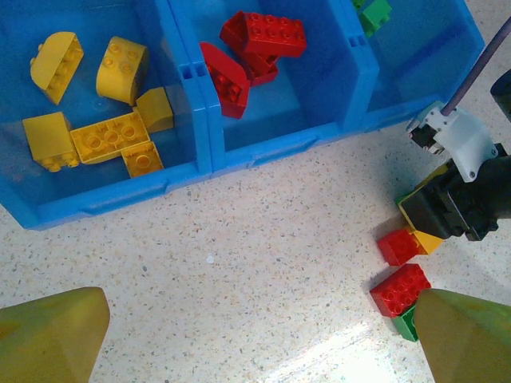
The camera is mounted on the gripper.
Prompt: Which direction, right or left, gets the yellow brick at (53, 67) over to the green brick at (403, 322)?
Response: right

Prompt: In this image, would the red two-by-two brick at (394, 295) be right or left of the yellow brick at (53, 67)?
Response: right

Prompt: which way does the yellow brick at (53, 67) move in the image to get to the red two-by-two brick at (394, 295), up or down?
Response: down

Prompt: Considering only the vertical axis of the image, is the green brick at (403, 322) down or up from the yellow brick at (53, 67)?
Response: down

